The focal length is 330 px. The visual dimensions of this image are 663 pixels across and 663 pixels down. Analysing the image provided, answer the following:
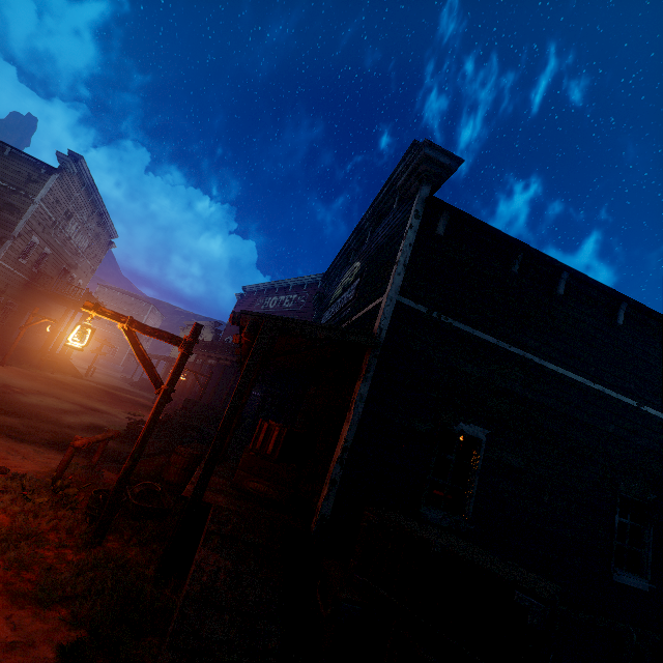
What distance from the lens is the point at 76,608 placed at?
3.11 meters

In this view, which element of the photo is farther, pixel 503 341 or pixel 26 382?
pixel 26 382

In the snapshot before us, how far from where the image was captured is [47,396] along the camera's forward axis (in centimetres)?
1359

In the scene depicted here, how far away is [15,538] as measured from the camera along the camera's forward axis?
3973 millimetres

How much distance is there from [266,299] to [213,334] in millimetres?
8238

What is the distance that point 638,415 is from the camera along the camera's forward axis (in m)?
6.95

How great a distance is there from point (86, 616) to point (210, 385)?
92.5 ft

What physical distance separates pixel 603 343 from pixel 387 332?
4.99m

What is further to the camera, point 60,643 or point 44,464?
point 44,464

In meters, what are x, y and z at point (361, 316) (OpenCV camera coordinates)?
(0.65, -0.33, 7.28)

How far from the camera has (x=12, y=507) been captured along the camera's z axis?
15.2ft

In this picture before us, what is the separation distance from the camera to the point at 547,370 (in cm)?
656

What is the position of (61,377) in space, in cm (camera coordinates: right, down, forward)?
(-1707, 292, 2097)

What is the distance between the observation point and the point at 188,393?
2595 cm

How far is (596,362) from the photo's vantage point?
693 centimetres

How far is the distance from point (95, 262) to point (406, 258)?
34317mm

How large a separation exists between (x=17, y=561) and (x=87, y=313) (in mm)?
28465

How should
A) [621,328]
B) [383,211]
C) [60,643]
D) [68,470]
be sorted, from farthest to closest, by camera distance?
[383,211] → [621,328] → [68,470] → [60,643]

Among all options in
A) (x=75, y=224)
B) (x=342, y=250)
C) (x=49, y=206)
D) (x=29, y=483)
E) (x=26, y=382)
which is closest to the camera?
(x=29, y=483)

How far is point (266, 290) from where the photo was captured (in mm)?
30562

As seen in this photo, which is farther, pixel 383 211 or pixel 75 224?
pixel 75 224

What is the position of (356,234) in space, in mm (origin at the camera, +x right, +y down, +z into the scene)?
(849, -3239, 11086)

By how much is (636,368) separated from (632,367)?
0.12m
